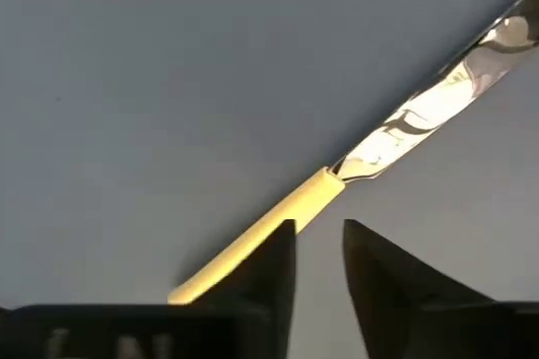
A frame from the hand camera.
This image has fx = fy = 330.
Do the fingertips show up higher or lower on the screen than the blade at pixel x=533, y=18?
lower
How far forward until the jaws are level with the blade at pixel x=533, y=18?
0.008 meters
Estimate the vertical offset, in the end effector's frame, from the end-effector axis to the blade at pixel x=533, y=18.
up: 0.066 meters
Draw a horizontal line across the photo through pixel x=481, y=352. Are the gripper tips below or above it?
above
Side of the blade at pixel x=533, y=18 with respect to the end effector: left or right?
right
